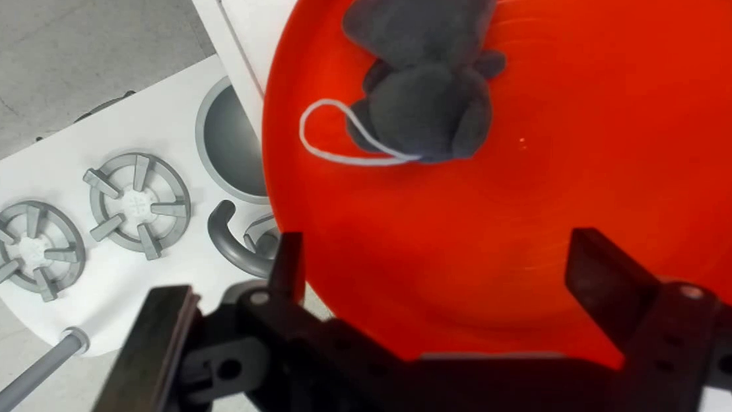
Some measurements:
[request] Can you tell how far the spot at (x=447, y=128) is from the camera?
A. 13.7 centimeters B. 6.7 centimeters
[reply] A
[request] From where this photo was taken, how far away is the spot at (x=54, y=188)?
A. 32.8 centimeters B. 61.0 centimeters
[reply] B
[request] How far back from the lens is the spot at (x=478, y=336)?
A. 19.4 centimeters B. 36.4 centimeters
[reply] A
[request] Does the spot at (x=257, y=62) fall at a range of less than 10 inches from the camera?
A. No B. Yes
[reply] B
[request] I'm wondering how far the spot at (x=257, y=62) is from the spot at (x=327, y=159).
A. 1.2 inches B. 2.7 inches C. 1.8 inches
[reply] C
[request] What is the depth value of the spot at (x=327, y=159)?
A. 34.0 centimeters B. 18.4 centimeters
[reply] B
